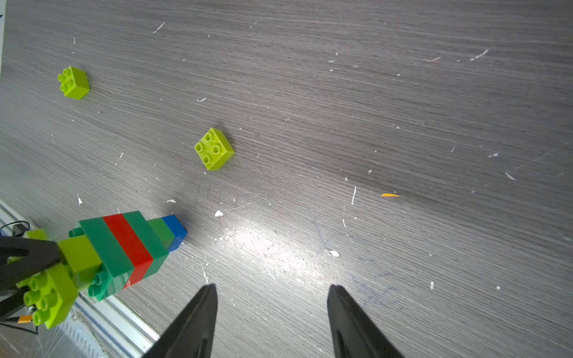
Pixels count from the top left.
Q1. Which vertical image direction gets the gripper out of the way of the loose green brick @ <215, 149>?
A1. Down.

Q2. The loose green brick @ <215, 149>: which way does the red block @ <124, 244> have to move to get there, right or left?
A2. Right.

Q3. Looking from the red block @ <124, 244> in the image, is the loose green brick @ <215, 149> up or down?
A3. Up.

